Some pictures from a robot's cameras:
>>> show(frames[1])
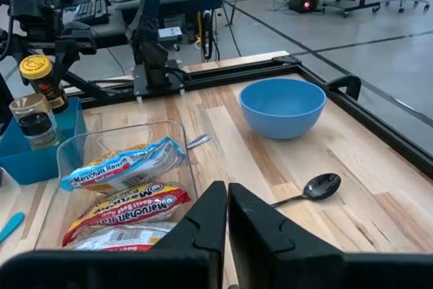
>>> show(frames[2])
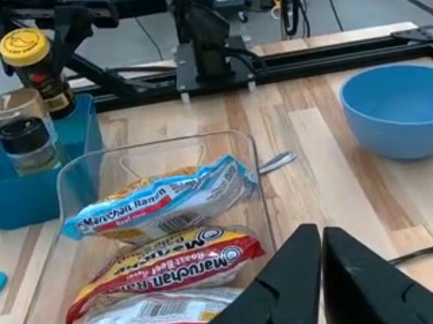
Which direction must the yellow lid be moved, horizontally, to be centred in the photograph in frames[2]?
right
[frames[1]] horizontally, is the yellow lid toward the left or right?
left
